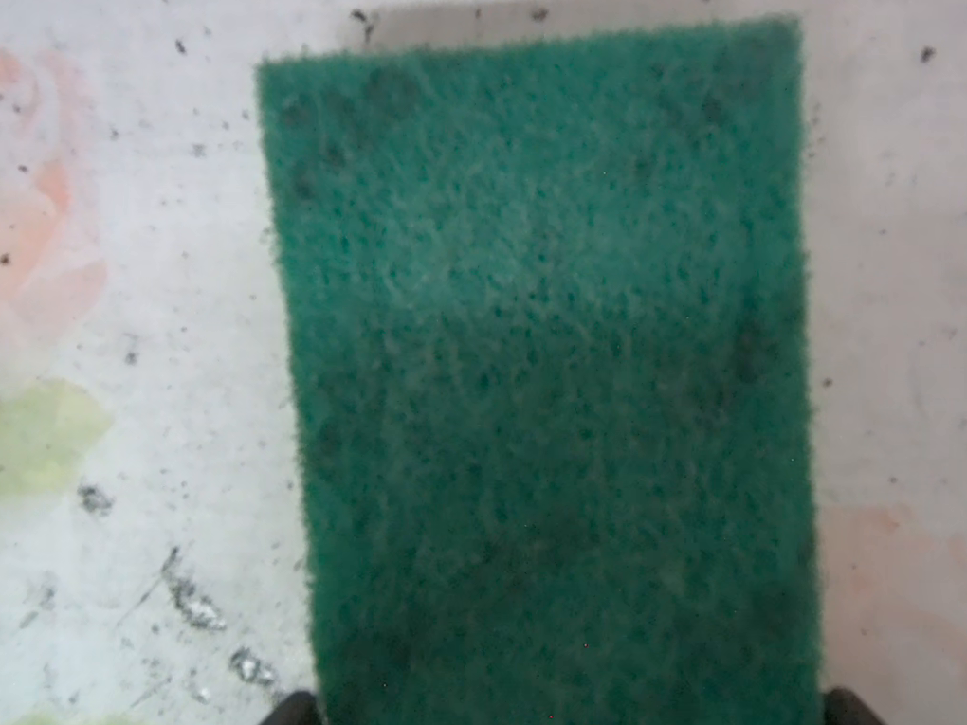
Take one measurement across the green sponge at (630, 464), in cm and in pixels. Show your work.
Physical span ≈ 6.5 cm
Edges: (303, 477), (807, 458)
Span in the image = √((807 − 303)² + (477 − 458)²) = 504 px
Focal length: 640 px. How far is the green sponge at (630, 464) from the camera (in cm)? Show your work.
Depth = focal length × physical span ÷ span in the image = 640 × 6.5 ÷ 504 = 8.3 cm
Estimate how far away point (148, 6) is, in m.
0.10
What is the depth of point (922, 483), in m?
0.10
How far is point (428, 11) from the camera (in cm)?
9.7
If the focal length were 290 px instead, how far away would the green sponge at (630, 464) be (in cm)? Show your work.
Depth = focal length × physical span ÷ span in the image = 290 × 6.5 ÷ 504 = 3.7 cm
